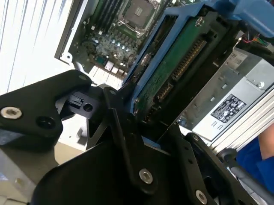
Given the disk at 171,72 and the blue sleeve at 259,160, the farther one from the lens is the blue sleeve.
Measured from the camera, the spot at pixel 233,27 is 90 mm away.
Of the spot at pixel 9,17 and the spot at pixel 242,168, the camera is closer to the spot at pixel 9,17.
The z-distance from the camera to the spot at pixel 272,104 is 579 mm.
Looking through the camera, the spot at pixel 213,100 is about 393 mm away.
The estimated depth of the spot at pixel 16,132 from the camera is 60 mm.
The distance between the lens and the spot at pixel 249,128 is 629 mm.
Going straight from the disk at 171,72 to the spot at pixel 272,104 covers 655 mm.
